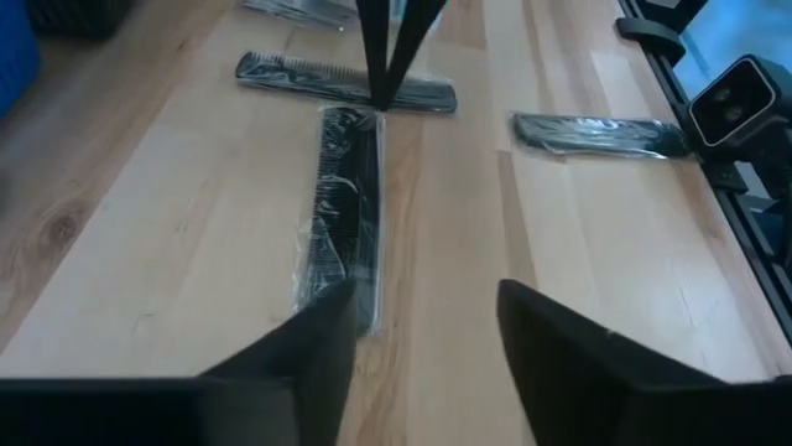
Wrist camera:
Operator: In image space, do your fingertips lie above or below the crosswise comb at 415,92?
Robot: Below.
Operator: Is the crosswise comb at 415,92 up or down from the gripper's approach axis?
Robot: Up.
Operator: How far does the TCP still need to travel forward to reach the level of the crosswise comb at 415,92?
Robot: Approximately 6.4 inches.
